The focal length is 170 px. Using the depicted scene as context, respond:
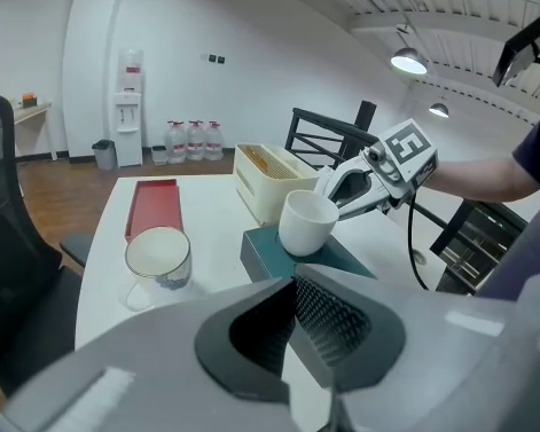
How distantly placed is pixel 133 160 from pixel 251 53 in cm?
202.0

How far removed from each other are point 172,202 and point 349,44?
359.7 centimetres

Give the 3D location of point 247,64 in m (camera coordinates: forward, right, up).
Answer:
(1.775, -0.360, 1.982)

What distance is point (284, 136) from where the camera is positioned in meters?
2.680

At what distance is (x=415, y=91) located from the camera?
2827 mm

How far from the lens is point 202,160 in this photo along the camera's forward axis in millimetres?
2191

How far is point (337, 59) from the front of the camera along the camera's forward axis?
6.687 ft

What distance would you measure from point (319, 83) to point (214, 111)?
1759 millimetres

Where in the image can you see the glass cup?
[157,254]

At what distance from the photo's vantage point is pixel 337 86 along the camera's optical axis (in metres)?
2.378

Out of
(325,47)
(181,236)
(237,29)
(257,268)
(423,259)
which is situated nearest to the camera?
(181,236)

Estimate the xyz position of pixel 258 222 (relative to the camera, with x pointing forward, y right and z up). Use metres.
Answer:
(0.403, -0.026, -0.016)

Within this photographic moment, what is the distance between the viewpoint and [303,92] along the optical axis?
7.475 feet

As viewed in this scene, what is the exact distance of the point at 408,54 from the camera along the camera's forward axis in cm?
100.0

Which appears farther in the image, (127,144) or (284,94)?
(284,94)

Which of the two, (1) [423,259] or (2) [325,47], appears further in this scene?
(2) [325,47]

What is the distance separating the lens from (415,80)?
8.873ft

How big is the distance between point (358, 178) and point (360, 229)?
0.245m
